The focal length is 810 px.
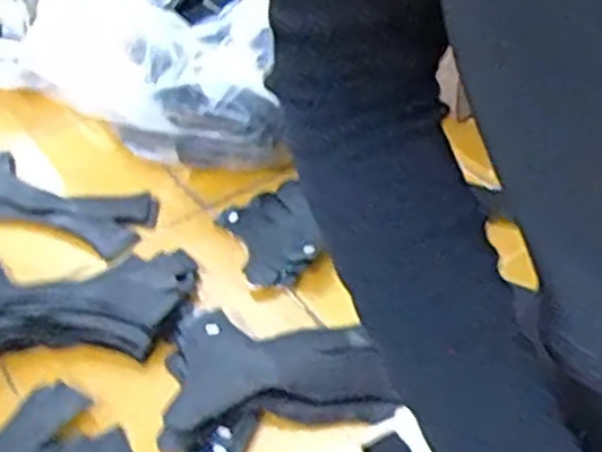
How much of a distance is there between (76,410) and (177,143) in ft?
0.868

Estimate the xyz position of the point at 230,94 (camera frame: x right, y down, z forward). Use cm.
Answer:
(-5.8, -10.7, 65.5)

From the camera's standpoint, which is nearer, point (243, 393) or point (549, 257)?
point (549, 257)

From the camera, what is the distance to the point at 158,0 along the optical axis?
33.88 inches

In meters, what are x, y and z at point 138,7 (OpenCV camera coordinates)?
(-0.173, -0.232, 0.851)

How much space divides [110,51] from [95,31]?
25 mm

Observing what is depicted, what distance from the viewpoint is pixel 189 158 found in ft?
2.342

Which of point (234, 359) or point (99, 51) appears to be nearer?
point (234, 359)

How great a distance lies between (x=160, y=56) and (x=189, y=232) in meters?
0.164

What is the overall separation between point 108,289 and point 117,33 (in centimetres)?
34.9

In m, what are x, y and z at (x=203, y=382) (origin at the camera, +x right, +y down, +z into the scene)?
(-0.064, 0.102, 0.529)

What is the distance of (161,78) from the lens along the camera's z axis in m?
0.680

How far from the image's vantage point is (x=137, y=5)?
852 millimetres

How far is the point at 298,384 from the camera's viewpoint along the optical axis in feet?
1.759

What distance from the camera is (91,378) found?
1.820ft

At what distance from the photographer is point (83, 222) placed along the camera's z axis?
2.219 ft

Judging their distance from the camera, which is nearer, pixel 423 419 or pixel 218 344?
pixel 423 419

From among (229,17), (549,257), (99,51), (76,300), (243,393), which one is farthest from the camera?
(99,51)

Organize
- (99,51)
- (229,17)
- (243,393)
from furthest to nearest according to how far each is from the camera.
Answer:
(99,51) → (229,17) → (243,393)

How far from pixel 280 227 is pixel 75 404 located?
213 millimetres

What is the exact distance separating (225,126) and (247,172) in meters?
0.059

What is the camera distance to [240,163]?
2.293ft

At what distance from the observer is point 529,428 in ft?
1.113
